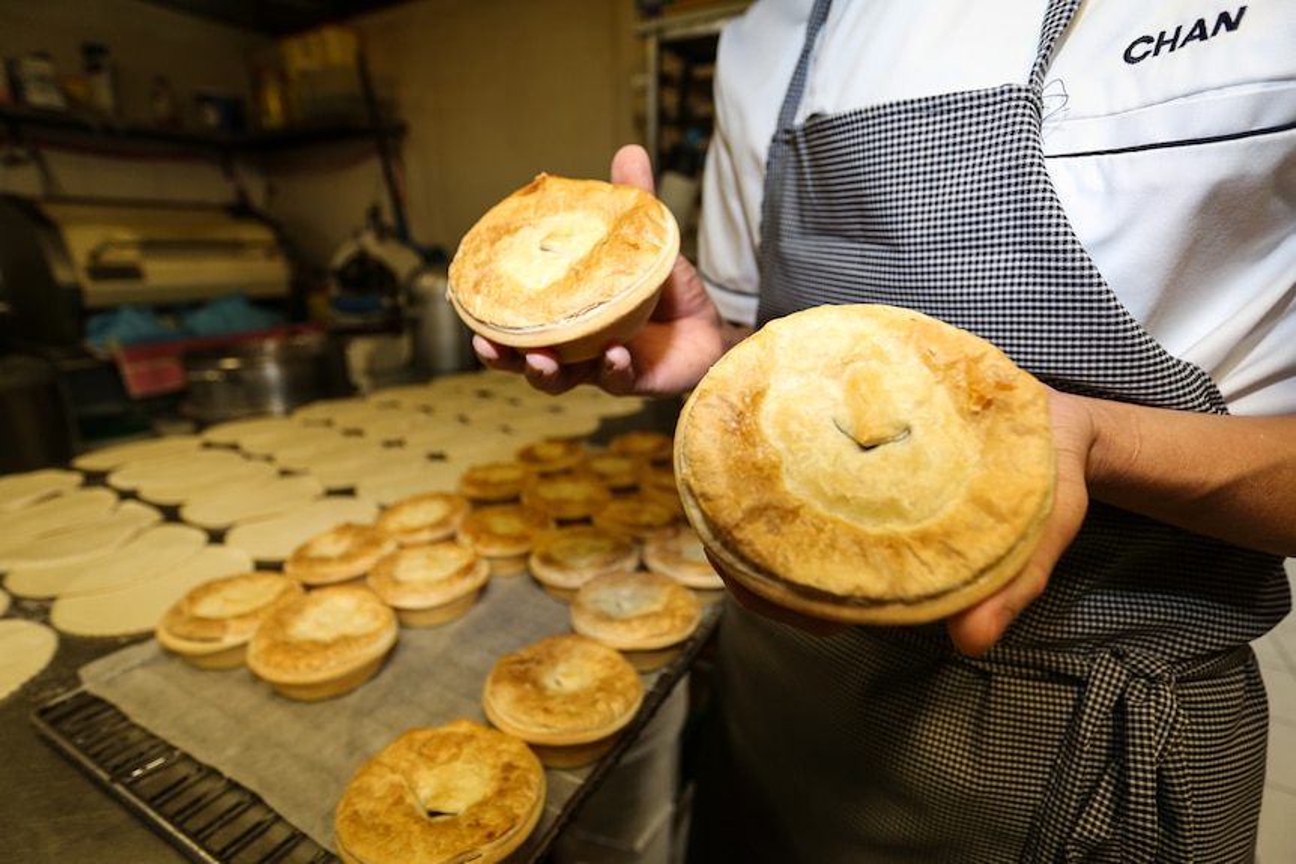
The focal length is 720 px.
Planning a pinch grasp on the golden baked pie at (868, 465): how wide is it?
=> Around 0.149 m
For my depth test, please say which of the stainless steel bowl and the golden baked pie at (868, 465) is the farther object.
=> The stainless steel bowl
hmm, the raw pastry disc at (143, 595) or the stainless steel bowl, which one is actually larger
=> The stainless steel bowl
